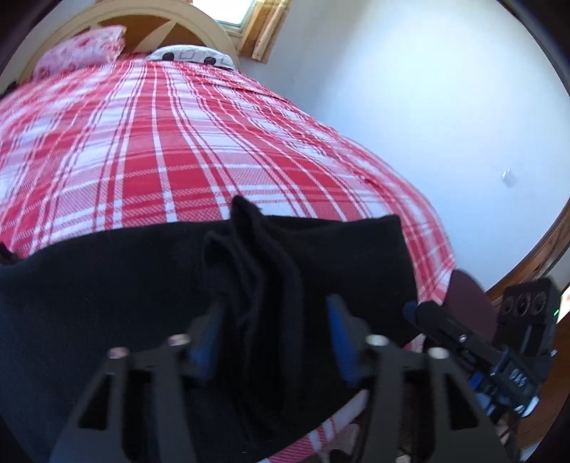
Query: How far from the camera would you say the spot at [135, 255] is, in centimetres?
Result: The spot at [135, 255] sits about 10.3 centimetres away.
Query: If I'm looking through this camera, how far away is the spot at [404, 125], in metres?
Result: That's 1.171 metres.
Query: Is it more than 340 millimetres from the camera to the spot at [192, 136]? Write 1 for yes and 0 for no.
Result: 0
